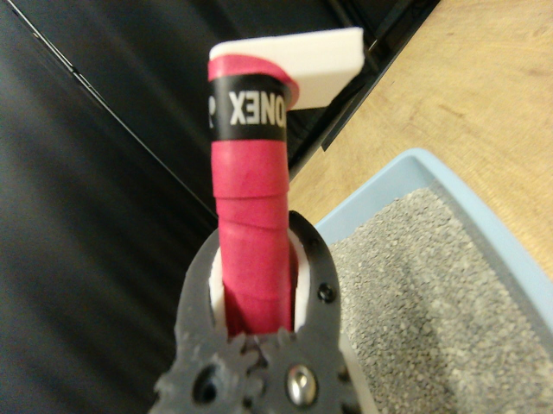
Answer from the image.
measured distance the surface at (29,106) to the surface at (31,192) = 0.198m
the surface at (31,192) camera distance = 0.581m
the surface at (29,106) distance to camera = 0.587m
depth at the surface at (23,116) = 0.588m
